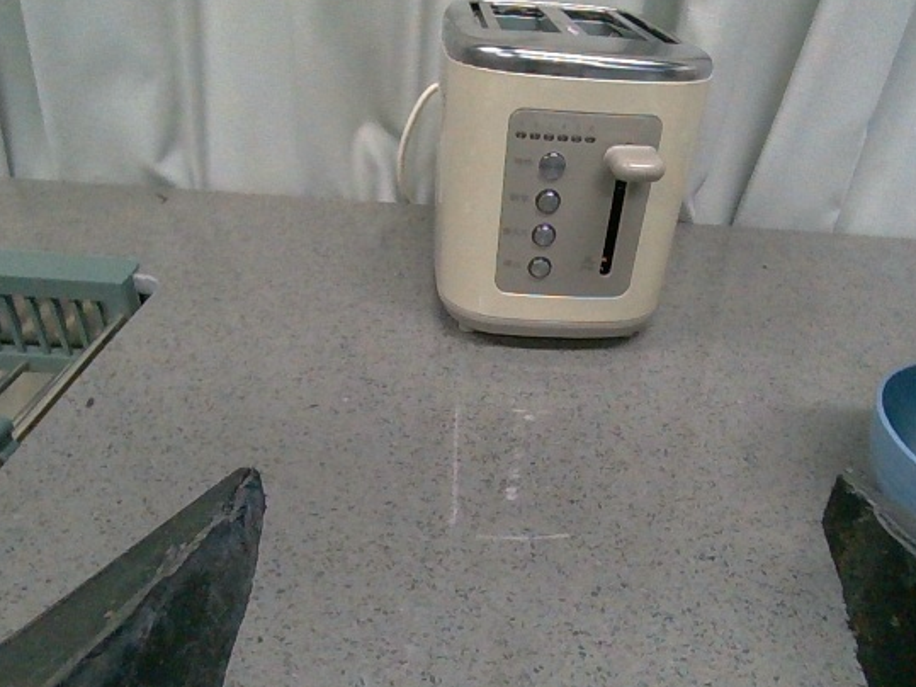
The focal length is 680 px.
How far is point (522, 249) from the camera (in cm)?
41.6
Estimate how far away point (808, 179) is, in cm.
65.8
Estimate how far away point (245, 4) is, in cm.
59.3
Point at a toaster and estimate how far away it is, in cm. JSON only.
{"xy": [571, 102], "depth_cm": 37.3}
